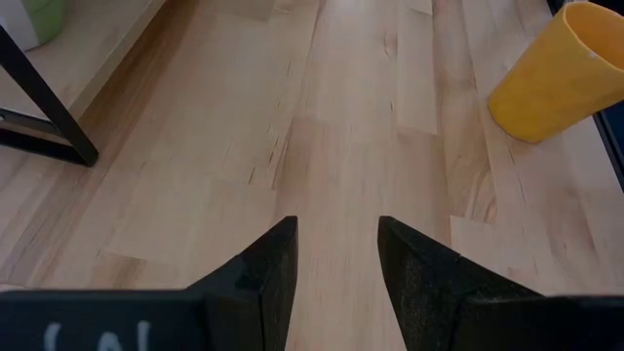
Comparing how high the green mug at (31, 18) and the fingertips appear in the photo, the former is higher.
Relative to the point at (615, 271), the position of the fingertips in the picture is higher.
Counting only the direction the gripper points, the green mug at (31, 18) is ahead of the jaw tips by 9.8 cm.
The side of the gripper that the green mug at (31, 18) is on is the left.
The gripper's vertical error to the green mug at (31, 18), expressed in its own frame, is 8.0 cm up.
